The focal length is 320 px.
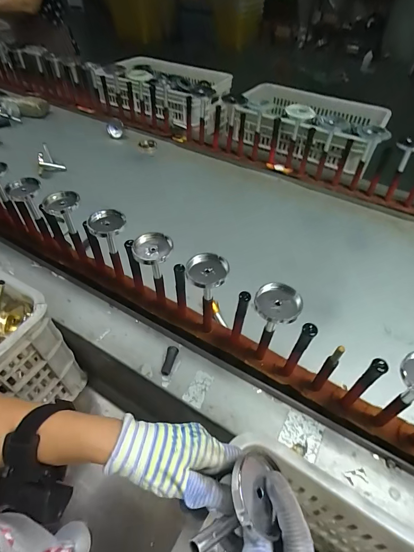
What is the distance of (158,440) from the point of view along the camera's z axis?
0.295 metres

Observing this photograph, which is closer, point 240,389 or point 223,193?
point 240,389

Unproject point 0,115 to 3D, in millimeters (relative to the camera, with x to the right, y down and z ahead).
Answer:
(-998, -775, 1526)

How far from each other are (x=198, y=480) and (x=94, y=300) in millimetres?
465

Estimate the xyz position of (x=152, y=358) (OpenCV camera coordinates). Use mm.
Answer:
(-100, 149, 573)

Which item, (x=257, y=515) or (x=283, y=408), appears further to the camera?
(x=283, y=408)

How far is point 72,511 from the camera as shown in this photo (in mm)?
573

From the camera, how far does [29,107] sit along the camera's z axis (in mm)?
1497

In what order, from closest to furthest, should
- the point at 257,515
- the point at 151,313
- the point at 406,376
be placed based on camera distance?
the point at 257,515
the point at 406,376
the point at 151,313

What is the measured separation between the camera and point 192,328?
1.973 ft

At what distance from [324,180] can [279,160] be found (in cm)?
27.6

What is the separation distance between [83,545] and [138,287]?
17.52 inches

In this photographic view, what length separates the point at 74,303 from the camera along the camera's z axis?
2.195 ft

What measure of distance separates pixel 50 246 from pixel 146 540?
60.0 cm

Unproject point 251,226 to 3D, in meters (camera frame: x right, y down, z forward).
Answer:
(0.191, -0.214, 1.362)

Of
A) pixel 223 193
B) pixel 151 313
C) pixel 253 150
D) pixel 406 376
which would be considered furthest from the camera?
pixel 223 193

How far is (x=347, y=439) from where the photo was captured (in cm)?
48.7

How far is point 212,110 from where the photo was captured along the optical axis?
4.942 feet

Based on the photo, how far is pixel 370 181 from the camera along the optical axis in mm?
903

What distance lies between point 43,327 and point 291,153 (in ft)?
3.409

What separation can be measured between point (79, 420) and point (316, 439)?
0.361m

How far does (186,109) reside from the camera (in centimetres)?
147.7
